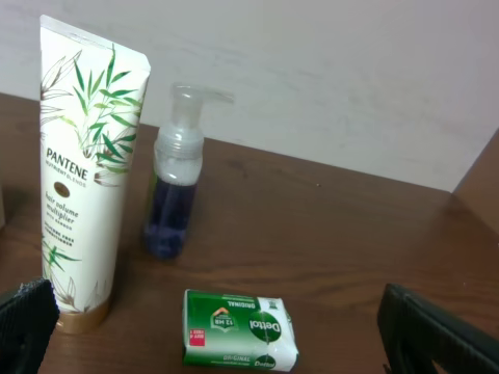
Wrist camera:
**Question:** So in this frame, is the tube off to the right or the left of the gripper? Format: JSON
**Answer:** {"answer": "left"}

**Question:** To put the bottle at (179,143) at the tube, which way in the frame must it move? Answer with up or down. Format: JSON
**Answer:** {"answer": "up"}

**Question:** Comparing the gripper with the bottle, is the gripper the one farther to the right? Format: JSON
**Answer:** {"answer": true}

**Question:** Which is it for the bottle to reach the tube: farther from the camera, or closer to it? Format: JSON
**Answer:** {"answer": "closer"}

